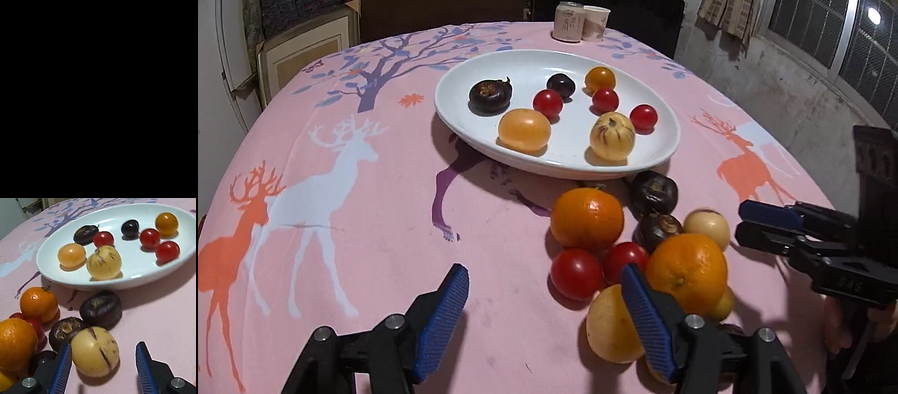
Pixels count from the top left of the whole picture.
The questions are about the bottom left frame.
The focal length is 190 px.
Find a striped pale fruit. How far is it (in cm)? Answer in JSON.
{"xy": [95, 355], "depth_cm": 13.6}
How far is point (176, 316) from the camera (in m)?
0.18
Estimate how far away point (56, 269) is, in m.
0.28
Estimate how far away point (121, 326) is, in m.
0.19
